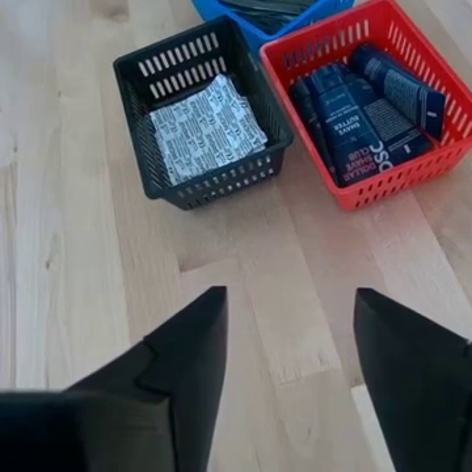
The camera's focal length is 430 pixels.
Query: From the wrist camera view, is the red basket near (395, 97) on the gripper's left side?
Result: No.
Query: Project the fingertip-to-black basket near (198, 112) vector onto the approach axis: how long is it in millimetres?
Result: 294 mm.
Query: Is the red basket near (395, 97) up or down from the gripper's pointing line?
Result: Up.
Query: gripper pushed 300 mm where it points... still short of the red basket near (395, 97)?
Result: No.
